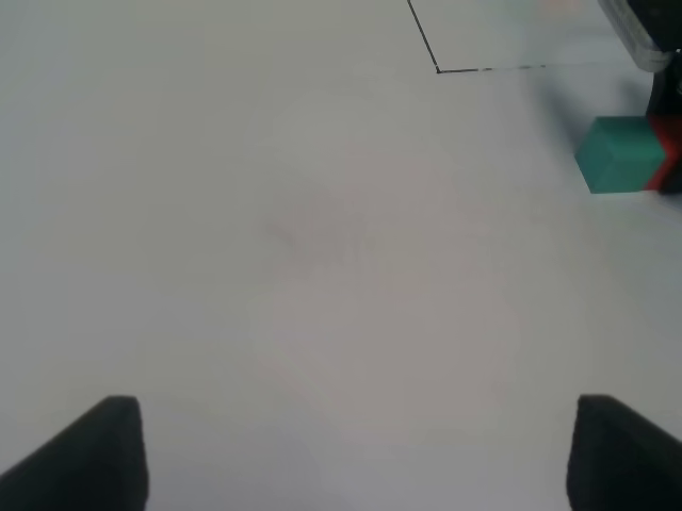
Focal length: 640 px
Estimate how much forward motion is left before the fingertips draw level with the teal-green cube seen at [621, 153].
around 34 cm
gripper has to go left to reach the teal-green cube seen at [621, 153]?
no
